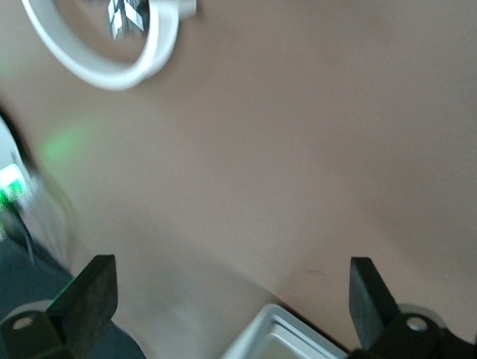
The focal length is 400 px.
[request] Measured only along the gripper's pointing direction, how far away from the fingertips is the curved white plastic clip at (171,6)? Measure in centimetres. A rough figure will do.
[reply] Roughly 13 cm.
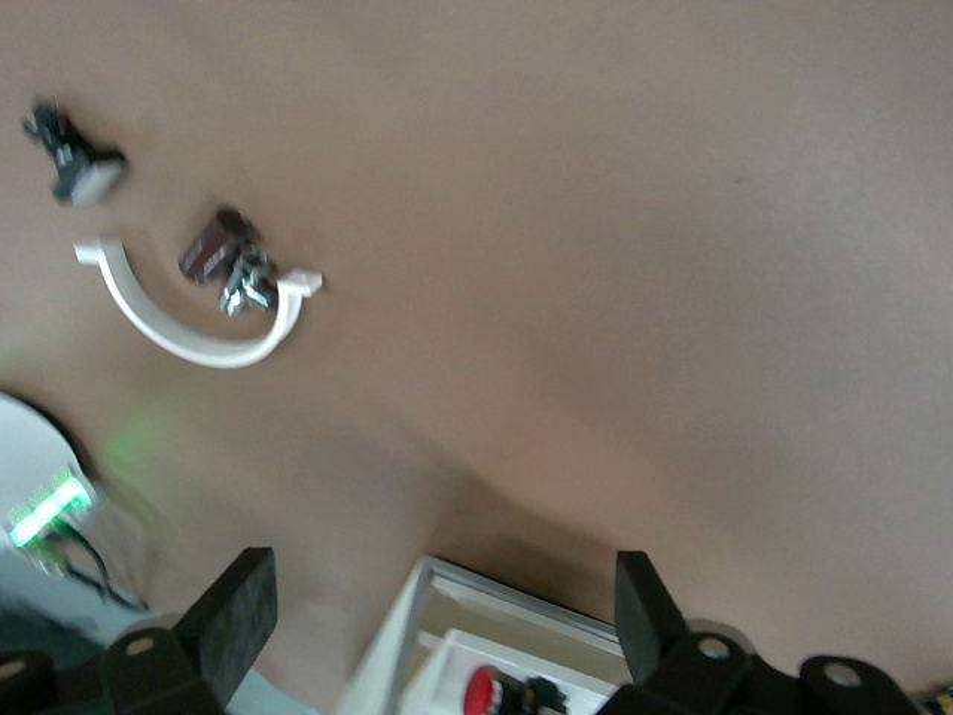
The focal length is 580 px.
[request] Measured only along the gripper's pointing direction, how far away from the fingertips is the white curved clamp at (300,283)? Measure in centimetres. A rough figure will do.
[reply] Roughly 28 cm.
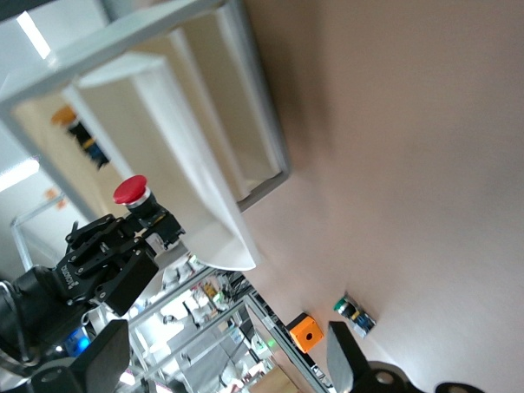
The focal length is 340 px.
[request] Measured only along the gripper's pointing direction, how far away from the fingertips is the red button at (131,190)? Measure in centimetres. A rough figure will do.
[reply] Roughly 21 cm.
